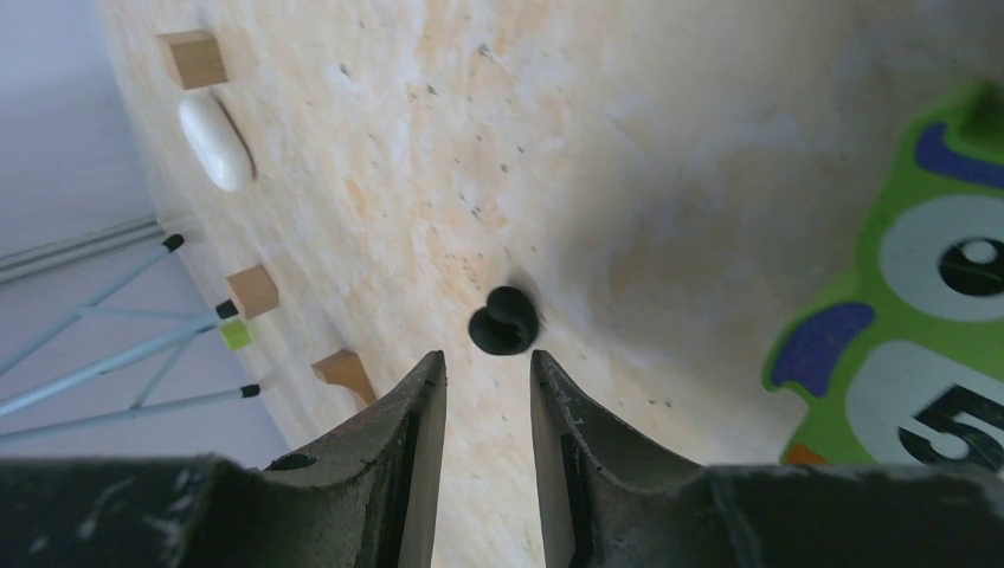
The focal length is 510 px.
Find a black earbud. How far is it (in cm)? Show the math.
Location: (502, 322)
Edges: (484, 352), (528, 297)
Span in pixels = sqrt((528 - 484)**2 + (352 - 297)**2) = 70 px
Physical span ~ 2.5 cm
Distance from the camera = focal length * physical span / span in pixels = 510 * 2.5 / 70 = 18.2 cm
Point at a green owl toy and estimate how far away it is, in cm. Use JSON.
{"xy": [900, 343], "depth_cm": 7.4}
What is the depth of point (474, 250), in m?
0.182
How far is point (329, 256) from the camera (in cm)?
29.7
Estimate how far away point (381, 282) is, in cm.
25.6
